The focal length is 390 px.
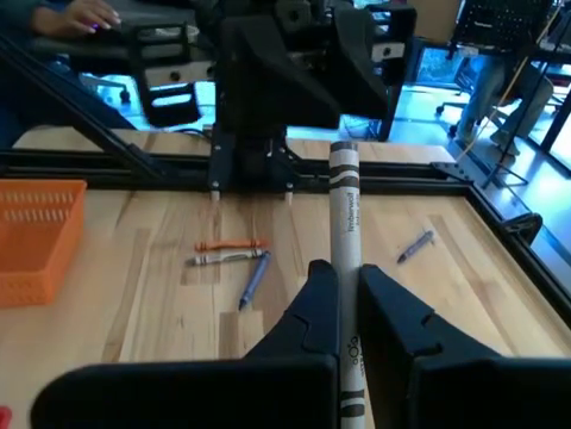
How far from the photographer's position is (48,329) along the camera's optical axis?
383 millimetres

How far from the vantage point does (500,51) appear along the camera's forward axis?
2021 mm

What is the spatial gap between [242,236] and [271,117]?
310mm

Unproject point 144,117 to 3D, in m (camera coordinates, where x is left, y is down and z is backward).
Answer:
(0.080, -0.055, -0.227)

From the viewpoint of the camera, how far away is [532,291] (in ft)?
1.556

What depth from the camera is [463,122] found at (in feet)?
9.052

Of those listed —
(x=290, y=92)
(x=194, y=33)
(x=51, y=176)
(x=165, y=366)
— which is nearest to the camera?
(x=165, y=366)

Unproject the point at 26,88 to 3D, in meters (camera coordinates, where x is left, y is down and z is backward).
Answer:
(0.298, -0.145, -0.469)

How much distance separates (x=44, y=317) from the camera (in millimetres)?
392

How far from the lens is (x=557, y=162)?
2.775 m

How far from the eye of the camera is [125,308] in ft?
1.344

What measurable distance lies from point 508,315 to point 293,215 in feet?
1.008

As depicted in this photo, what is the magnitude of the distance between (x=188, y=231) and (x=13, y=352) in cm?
21.4

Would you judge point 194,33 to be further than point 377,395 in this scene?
Yes

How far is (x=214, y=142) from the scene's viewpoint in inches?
24.79

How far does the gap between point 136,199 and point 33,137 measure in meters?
0.245

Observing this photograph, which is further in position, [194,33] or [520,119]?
[520,119]

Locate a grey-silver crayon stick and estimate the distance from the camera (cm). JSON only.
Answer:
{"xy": [345, 238], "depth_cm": 10.3}
